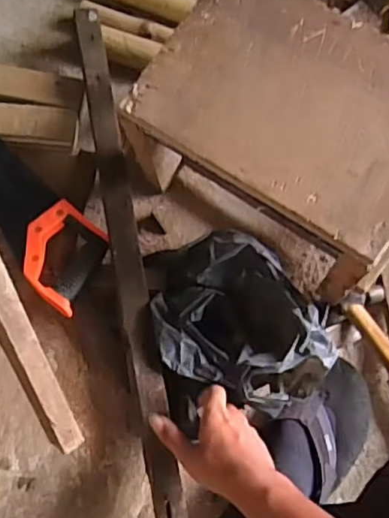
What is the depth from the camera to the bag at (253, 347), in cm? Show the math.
Edges: (219, 230), (265, 418)
Actual span across the line of sight ≈ 23.6 cm
Span in the image = sqrt((265 - 219)^2 + (418 - 230)^2) = 194 px
Focal length ≈ 580 px
Depth = focal length * actual span / span in the image = 580 * 23.6 / 194 = 70.6 cm
